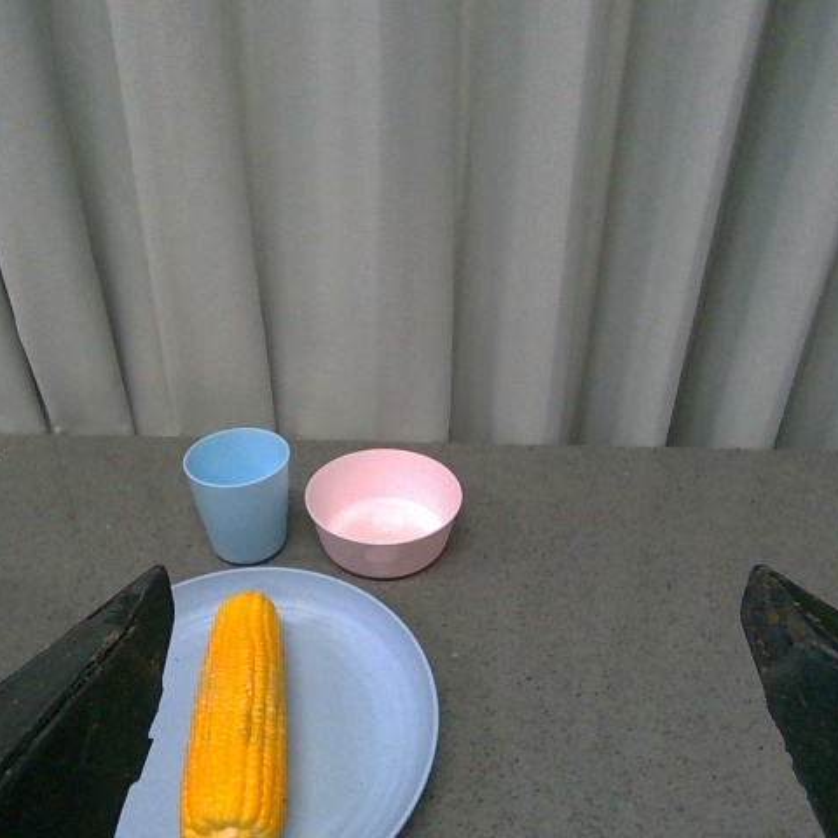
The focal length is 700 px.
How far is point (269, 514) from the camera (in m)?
0.507
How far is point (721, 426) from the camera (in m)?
0.672
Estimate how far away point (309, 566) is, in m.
0.526
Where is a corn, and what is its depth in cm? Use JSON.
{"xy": [233, 789], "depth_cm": 31.8}
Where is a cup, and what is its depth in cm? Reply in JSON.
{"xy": [236, 467], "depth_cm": 54.5}
